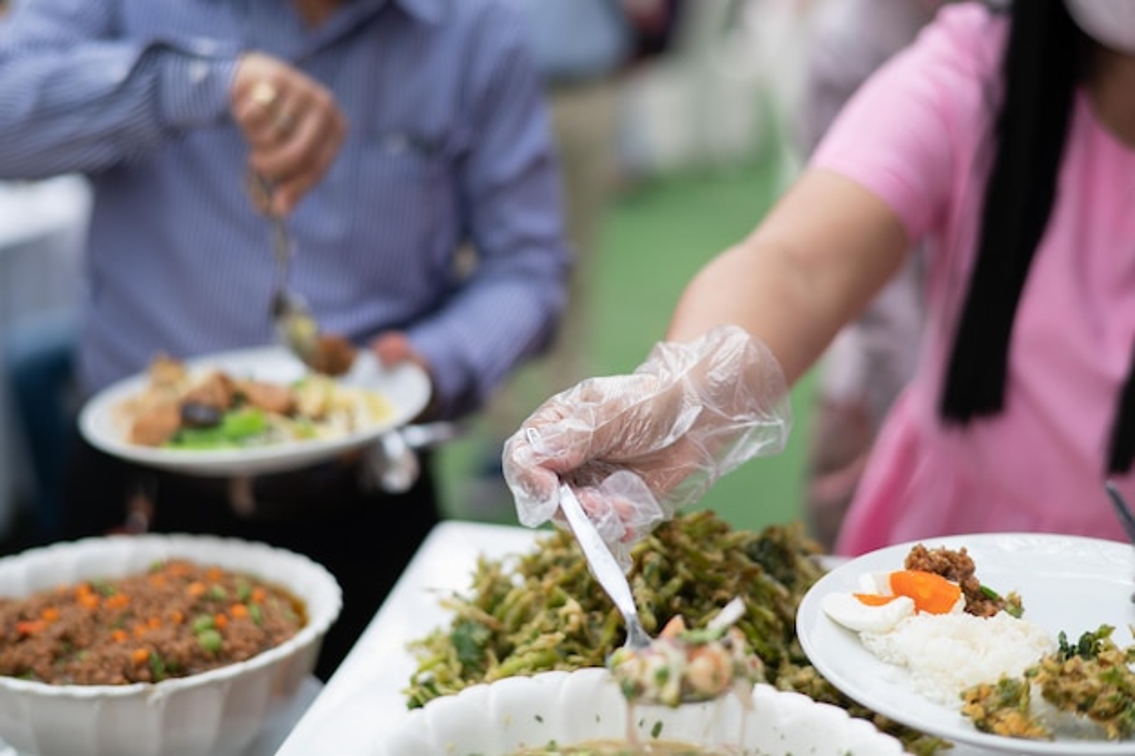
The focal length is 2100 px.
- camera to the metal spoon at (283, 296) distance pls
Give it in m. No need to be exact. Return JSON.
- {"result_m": 1.7}
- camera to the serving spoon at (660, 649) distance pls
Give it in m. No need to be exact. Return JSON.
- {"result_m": 1.0}
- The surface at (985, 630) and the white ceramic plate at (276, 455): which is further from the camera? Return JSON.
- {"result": "white ceramic plate at (276, 455)"}
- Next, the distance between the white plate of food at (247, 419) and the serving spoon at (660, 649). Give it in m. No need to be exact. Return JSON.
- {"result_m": 0.5}
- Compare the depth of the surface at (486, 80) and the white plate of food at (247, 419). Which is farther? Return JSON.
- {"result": "surface at (486, 80)"}
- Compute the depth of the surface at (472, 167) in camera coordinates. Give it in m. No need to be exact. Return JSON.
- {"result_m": 1.8}
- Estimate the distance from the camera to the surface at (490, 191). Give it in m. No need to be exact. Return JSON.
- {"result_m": 1.8}
